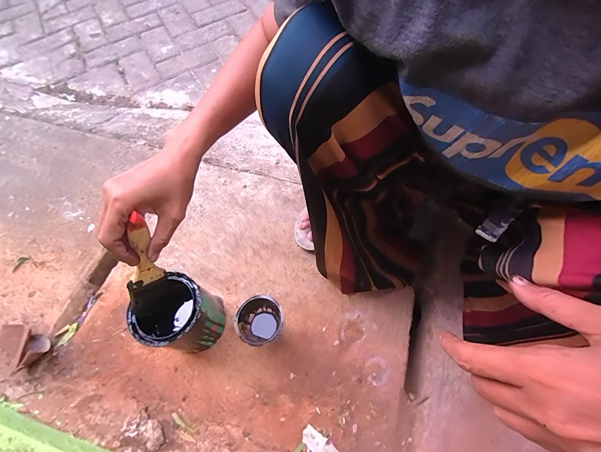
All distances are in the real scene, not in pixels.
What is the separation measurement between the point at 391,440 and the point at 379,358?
4.29 inches

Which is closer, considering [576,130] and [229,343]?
[576,130]

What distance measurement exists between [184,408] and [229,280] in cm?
21.0

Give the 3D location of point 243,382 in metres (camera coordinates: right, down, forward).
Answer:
(-0.092, 0.253, 0.474)

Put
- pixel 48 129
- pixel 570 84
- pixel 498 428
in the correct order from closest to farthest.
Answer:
pixel 570 84 → pixel 498 428 → pixel 48 129

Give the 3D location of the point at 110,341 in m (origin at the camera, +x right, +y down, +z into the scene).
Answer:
(-0.329, 0.199, 0.508)

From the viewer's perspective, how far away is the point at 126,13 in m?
1.09

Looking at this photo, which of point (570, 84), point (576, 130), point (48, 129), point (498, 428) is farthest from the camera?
point (48, 129)

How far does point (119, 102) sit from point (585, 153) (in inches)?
42.42

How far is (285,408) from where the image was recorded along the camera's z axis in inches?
17.81

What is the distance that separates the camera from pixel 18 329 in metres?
0.48

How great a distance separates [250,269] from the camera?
0.56m

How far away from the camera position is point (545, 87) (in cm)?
16.4

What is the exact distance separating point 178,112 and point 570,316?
0.91 metres

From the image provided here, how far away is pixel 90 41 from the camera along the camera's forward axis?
3.341ft

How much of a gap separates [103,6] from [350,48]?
1.39 m

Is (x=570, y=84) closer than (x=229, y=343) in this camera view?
Yes

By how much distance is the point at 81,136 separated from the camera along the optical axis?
70.4cm

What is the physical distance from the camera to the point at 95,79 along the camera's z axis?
940mm

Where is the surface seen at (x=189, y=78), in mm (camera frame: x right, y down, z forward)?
(-356, -472, 943)

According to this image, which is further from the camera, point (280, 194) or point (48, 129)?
point (48, 129)

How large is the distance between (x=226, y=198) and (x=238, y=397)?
1.217ft

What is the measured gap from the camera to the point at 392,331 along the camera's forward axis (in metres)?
0.49
